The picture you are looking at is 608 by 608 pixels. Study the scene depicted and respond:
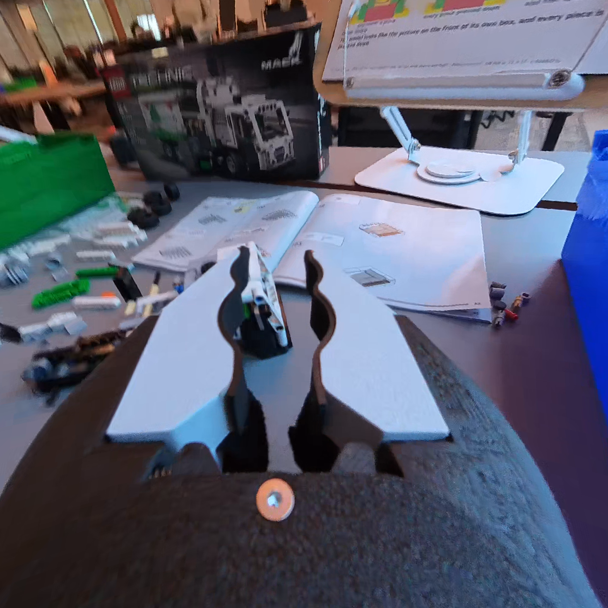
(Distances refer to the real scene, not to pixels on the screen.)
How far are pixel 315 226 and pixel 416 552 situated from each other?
335mm

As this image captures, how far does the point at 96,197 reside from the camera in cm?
53.2

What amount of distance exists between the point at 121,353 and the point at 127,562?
0.157 ft

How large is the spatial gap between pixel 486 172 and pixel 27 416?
1.804 feet

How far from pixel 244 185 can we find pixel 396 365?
48.9 cm

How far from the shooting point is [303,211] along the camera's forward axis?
0.380 m

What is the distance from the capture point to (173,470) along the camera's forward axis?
0.064 meters

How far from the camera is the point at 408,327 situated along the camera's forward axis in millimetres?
93

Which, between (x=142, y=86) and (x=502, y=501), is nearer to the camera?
(x=502, y=501)

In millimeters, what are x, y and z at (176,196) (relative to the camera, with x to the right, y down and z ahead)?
(-212, -180, 486)

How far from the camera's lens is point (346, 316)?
95 mm

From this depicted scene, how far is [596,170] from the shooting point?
229 mm

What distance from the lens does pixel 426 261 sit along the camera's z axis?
0.307 metres

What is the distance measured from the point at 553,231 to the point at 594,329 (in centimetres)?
15.3

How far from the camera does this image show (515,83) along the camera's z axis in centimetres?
26.1

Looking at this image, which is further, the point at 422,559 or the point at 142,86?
the point at 142,86

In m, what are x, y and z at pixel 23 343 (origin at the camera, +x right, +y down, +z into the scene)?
(-0.276, 0.037, 0.287)

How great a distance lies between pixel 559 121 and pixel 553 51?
1782mm

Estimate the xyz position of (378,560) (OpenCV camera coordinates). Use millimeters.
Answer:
(10, 35, 47)

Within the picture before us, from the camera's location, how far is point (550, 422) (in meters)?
0.195
